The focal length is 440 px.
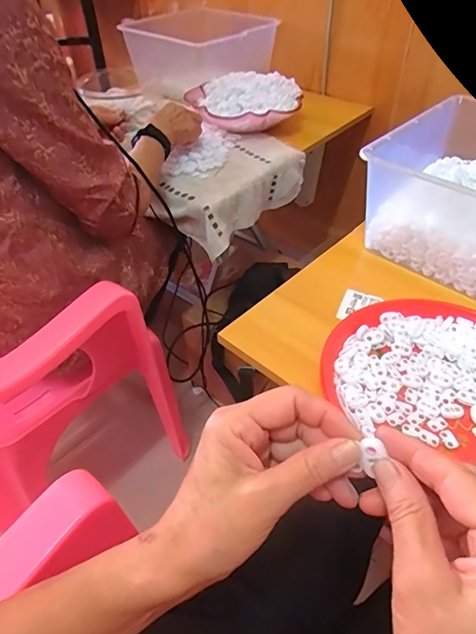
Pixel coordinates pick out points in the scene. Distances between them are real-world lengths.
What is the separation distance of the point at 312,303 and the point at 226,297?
0.374m

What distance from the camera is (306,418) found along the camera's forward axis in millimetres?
246

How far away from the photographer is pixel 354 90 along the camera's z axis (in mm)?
976

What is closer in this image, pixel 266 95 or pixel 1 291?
pixel 1 291

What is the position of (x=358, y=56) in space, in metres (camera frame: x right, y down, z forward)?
(0.257, -0.556, 0.934)

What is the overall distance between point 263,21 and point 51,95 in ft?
2.290

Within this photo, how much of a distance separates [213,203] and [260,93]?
0.314 metres

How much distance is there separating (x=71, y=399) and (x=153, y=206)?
336 mm

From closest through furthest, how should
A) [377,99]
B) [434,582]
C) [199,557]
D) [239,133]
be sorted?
[434,582]
[199,557]
[239,133]
[377,99]

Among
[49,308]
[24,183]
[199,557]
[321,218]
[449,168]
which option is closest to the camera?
[199,557]

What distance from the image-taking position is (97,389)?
0.689 m

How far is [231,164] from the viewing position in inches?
31.57

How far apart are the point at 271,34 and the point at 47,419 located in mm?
918

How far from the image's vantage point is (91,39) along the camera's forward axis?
1.296 meters

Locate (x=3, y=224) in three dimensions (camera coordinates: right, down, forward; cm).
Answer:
(-26.7, -10.6, 49.7)

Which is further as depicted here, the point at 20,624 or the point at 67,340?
the point at 67,340

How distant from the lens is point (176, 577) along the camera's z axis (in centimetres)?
22.2

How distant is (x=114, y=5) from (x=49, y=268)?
0.972 meters

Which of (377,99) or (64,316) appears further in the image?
(377,99)

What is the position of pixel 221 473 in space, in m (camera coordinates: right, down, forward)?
(-0.009, 0.082, 0.229)

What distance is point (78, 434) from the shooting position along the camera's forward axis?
3.240 ft

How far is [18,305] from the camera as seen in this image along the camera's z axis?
0.571 metres

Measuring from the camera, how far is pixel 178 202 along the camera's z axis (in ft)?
2.393
